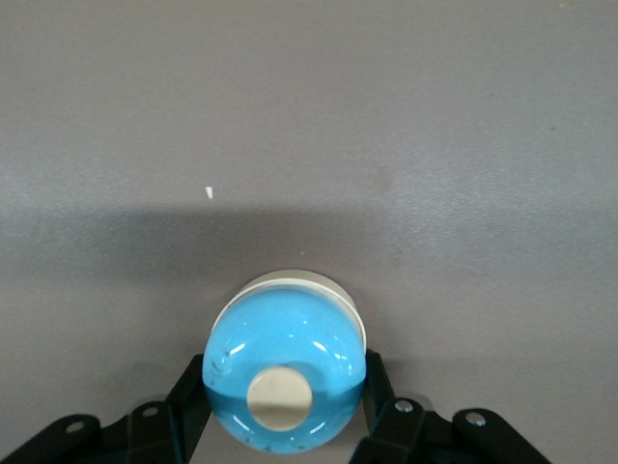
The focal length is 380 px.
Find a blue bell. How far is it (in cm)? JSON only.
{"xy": [287, 371], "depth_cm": 11.0}
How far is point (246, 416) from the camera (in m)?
0.12
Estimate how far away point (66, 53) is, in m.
0.15
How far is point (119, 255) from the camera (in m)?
0.15
